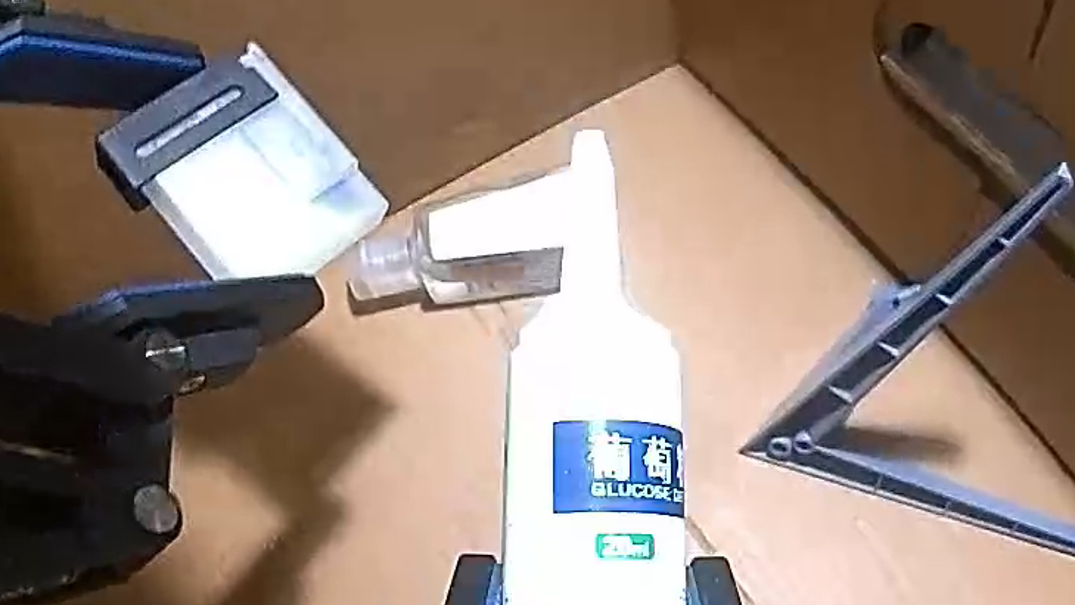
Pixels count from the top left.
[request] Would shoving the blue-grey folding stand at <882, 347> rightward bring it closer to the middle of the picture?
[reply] No.
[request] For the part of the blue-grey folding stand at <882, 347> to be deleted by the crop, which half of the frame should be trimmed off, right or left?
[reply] Right.
